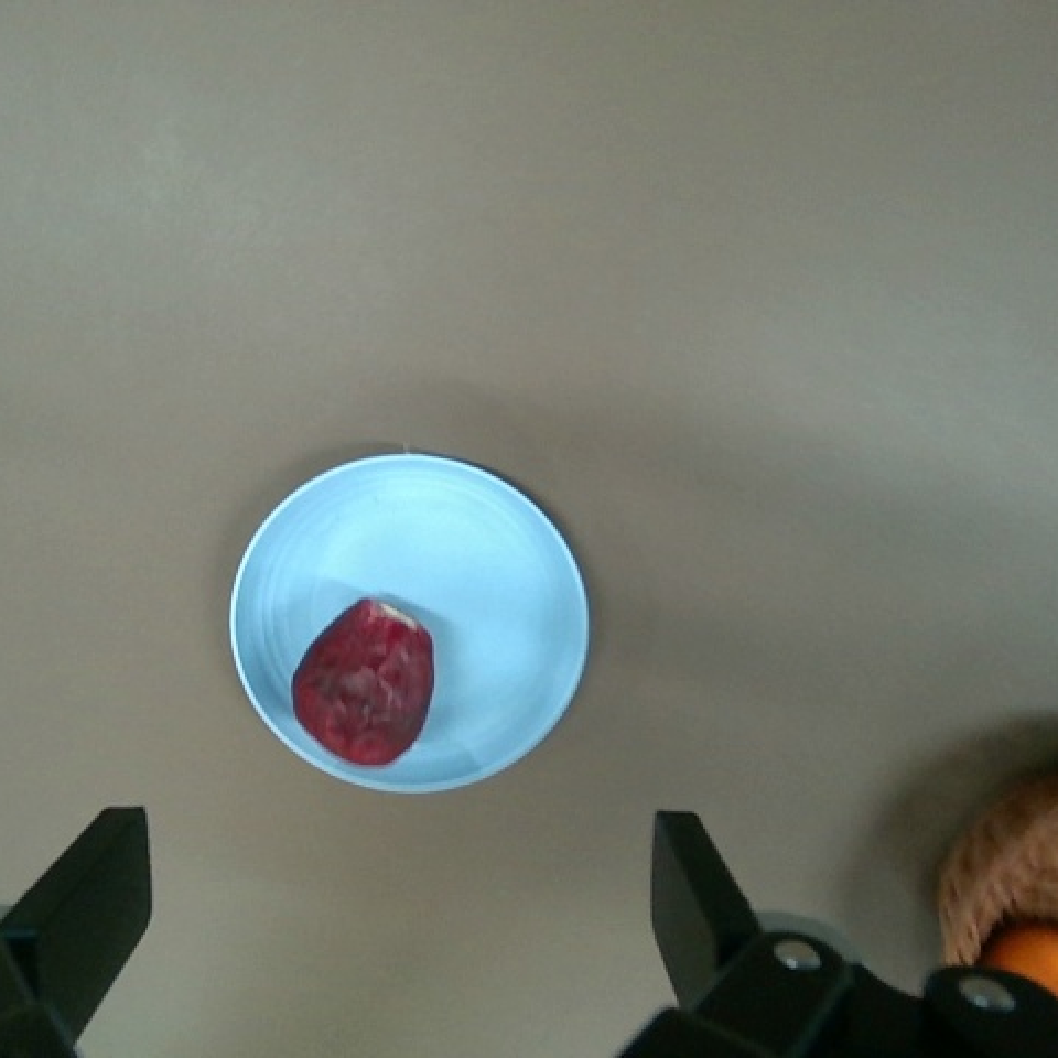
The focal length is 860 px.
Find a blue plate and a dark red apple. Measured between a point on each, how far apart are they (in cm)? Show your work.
Blue plate: at (426, 534), depth ≈ 48.6 cm
Dark red apple: at (362, 684), depth ≈ 44.4 cm
Difference across the image ≈ 8.4 cm
Depth difference = 48.6 - 44.4 = 4.2 cm
Straight-line distance = √(difference across the image² + depth difference²) = √(8.4² + 4.2²) = 9.4 cm
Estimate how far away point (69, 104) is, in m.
0.431
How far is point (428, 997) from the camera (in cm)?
57.3
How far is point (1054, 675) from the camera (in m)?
0.516
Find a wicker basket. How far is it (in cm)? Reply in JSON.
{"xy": [1032, 860], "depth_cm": 46.8}
